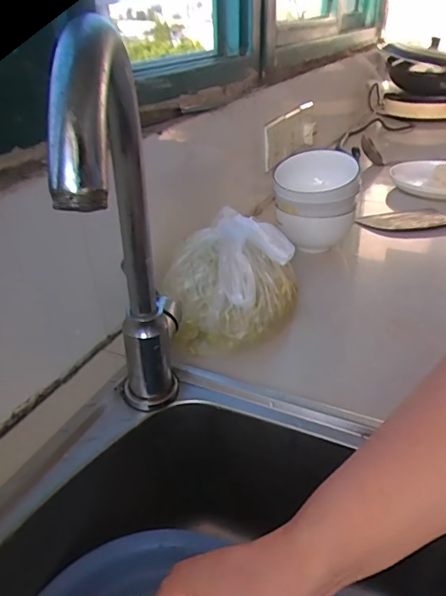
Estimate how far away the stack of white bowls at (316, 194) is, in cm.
72.3
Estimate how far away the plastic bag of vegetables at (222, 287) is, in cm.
53.8
